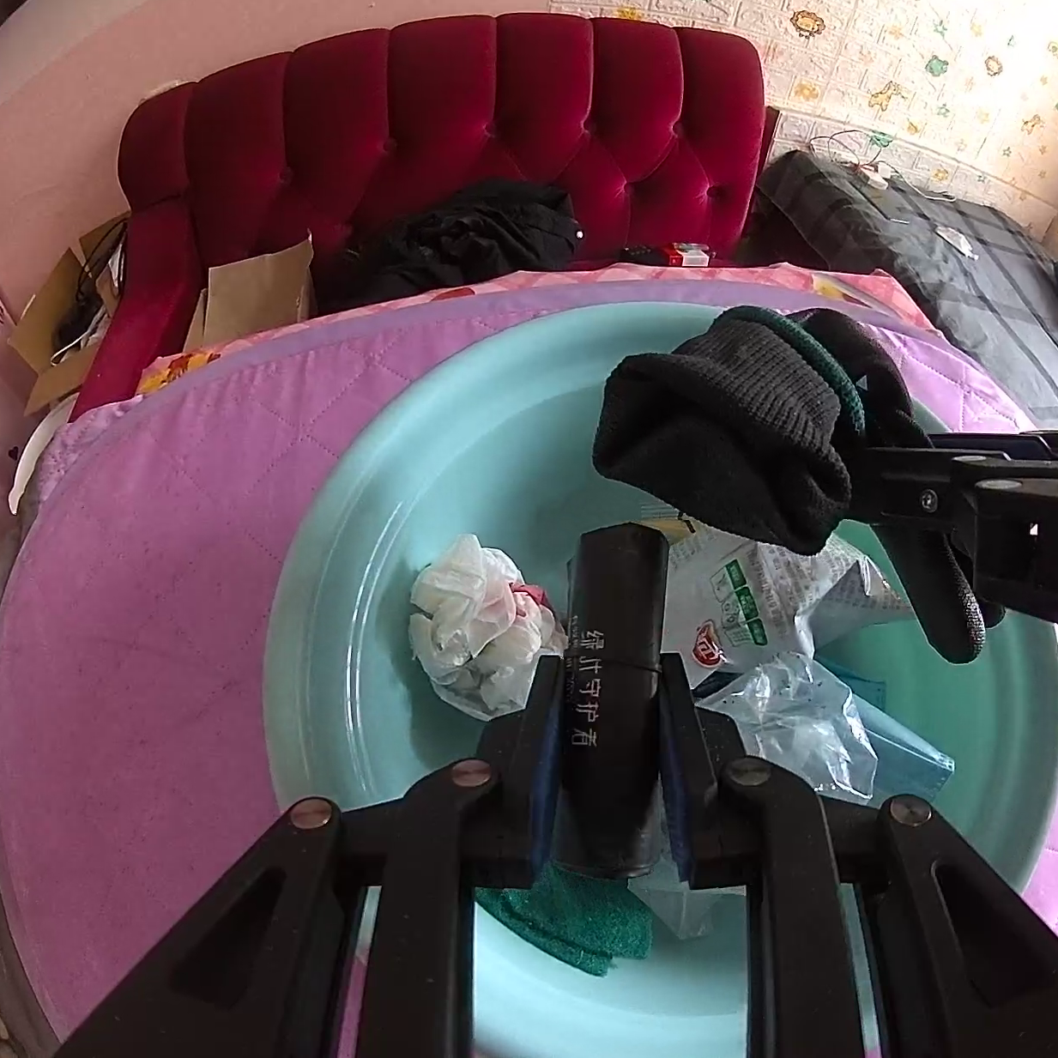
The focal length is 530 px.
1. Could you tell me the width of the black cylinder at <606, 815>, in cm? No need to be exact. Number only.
2
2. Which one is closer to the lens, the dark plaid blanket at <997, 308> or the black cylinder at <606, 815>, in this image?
black cylinder
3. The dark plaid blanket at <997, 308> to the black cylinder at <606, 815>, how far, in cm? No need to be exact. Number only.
132
